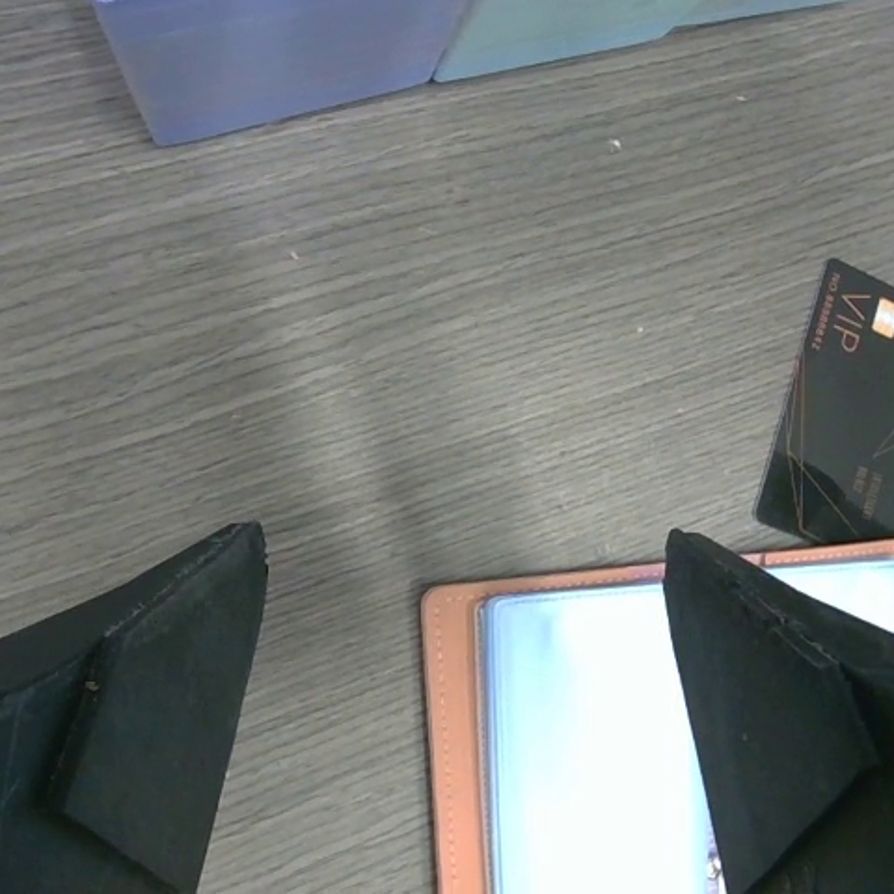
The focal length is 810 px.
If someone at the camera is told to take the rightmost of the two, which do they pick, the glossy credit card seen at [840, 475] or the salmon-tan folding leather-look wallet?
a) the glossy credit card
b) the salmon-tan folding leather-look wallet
a)
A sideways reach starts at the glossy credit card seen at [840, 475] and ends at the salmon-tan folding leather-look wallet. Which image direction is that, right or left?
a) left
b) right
a)
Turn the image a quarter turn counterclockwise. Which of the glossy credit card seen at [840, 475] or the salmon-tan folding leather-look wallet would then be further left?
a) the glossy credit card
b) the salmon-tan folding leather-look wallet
a)
